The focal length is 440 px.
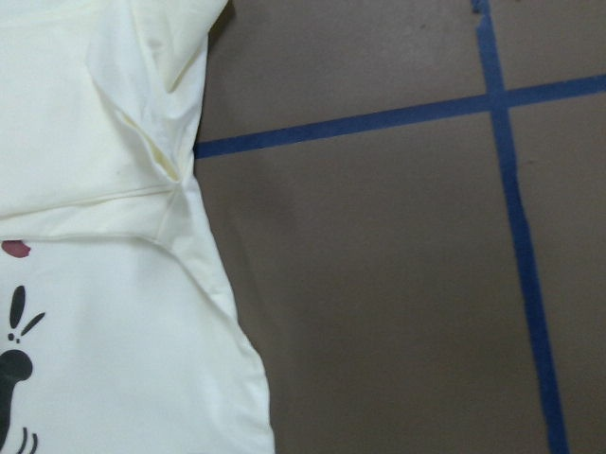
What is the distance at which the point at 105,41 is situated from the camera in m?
0.27

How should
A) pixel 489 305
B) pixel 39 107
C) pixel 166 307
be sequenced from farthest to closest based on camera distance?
pixel 39 107 → pixel 166 307 → pixel 489 305

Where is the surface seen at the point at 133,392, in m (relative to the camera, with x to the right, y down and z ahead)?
(-0.101, 0.099, 0.261)

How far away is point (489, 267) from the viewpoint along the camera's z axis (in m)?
0.24

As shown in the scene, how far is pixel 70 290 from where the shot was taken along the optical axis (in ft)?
0.89

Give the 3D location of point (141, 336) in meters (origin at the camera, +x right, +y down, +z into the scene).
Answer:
(-0.098, 0.067, 0.265)

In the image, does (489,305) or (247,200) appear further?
(247,200)

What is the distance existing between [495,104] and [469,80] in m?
0.02

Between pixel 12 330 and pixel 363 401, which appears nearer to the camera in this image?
pixel 363 401

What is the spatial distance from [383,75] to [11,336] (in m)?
0.28

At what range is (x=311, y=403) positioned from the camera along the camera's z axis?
25.1cm

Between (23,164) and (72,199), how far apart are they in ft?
0.14

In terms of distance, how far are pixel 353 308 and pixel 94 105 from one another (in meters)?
0.21

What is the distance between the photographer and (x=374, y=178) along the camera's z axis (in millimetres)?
256

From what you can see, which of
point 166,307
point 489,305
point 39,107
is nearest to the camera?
point 489,305

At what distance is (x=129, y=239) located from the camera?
10.62 inches

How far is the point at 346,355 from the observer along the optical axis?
25.0cm

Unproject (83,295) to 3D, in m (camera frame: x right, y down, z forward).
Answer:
(-0.136, 0.043, 0.270)

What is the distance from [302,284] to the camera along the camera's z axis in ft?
0.84

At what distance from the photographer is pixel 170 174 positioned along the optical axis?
0.865 feet

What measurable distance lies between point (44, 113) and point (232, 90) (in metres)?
0.13

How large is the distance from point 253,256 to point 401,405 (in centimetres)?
11.9

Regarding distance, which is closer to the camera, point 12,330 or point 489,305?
point 489,305
